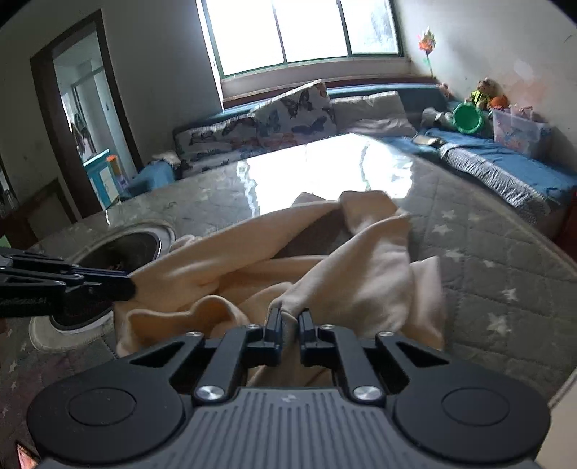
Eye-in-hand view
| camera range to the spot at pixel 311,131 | 68.3 in |
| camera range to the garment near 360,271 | 7.0 in |
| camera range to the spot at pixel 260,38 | 81.3 in |
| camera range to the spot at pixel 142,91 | 62.7 in |
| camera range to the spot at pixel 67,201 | 73.5 in |
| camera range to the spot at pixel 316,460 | 1.6 in |
